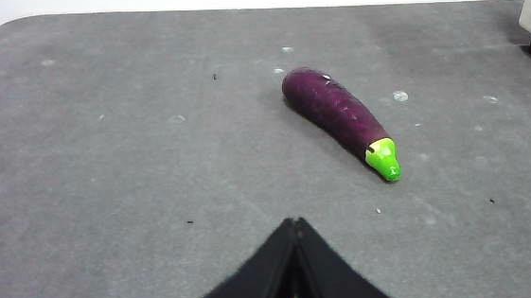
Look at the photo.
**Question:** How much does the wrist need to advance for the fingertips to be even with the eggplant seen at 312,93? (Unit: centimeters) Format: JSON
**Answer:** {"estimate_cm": 28.0}

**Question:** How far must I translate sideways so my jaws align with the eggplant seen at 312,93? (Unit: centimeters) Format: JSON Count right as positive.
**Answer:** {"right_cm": 1.6}

